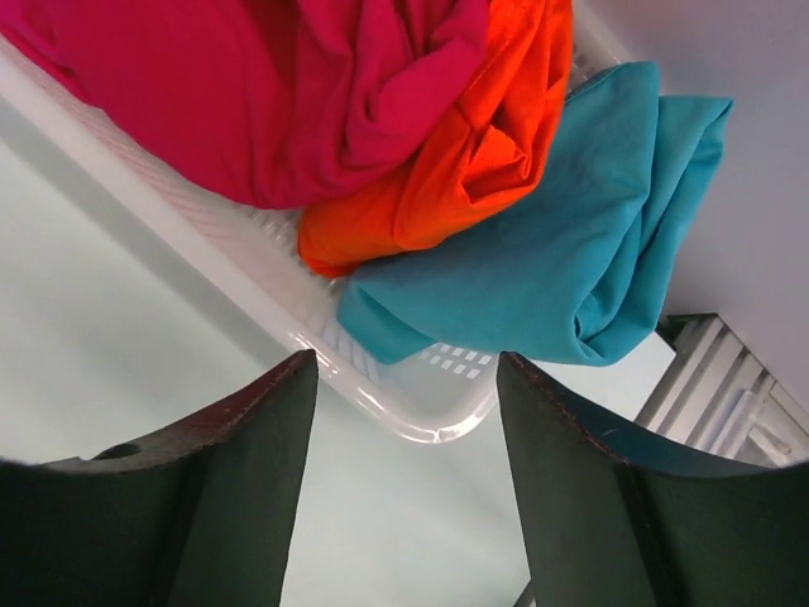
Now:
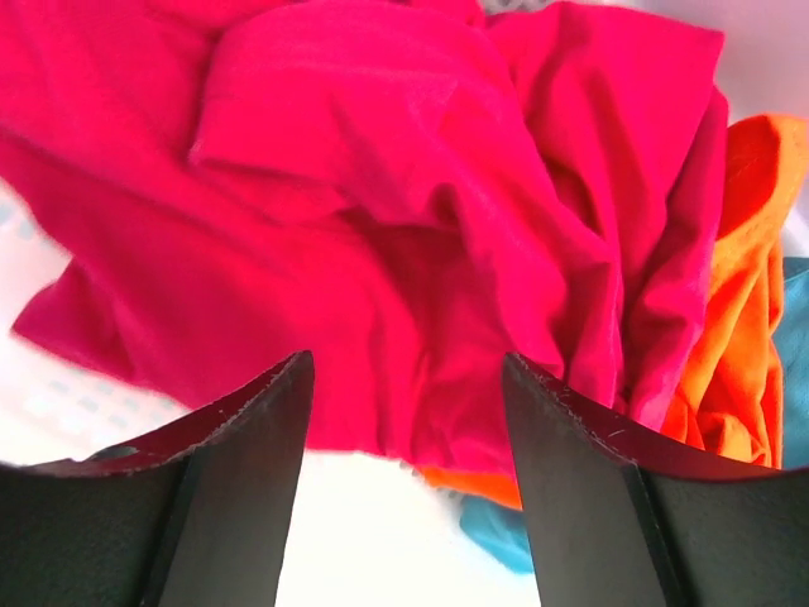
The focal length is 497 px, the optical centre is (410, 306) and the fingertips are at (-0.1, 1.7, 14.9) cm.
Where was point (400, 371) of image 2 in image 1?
[266, 111]
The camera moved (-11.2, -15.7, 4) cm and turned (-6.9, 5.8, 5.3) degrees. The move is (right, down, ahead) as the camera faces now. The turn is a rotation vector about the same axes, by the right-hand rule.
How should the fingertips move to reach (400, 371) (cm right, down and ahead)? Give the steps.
Same point in image 1: (266, 111)
Lens distortion: small
Without the rotation = (266, 111) rotated by (6.9, -5.8, -5.3) degrees = (177, 47)
Disparity in y = 47 - 371 = -324 px
Pixels from centre = 47 - 306 = -259 px
Depth = (focal length · move down - pixels from centre · move ahead) / disparity = (497 · (-15.7) - (-259) · 4) / (-324) = (-7802.9 - (-1036)) / (-324) = -6766.9 / (-324) = 20.9 cm
Right of the camera = (x - centre x) · depth / focal length = (400 - 410) · 20.9 / 497 = -0.4 cm
Down from the camera = (y - centre y) · depth / focal length = (371 - 306) · 20.9 / 497 = 2.7 cm
Offset = (right, down, depth) - fingertips = (-0.4, 2.7, 20.9) - (-0.1, 1.7, 14.9) = (-0.3, 1.0, 6.0) cm
Is that point where the fingertips would close? no
